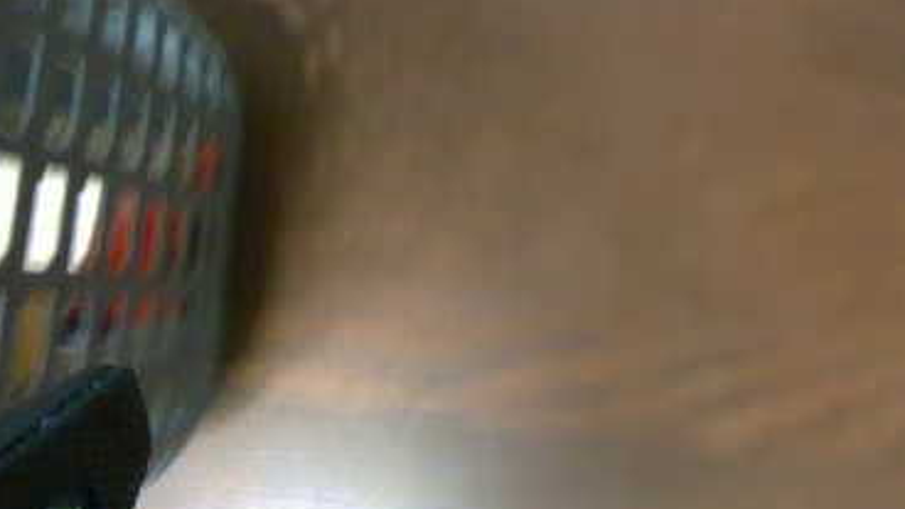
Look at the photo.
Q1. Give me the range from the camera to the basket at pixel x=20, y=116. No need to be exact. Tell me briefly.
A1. 218 mm, roughly.

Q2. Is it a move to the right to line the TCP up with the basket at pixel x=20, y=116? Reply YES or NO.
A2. NO

